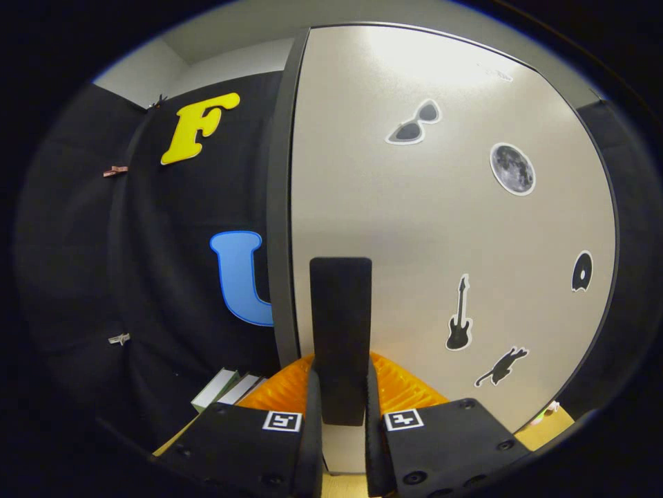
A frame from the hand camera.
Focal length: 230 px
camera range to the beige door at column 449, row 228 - 13 centimetres.
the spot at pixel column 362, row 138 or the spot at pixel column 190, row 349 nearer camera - The spot at pixel column 362, row 138.
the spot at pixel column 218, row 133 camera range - 57 centimetres.
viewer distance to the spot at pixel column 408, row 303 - 14 centimetres.
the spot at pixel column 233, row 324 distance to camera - 60 centimetres.
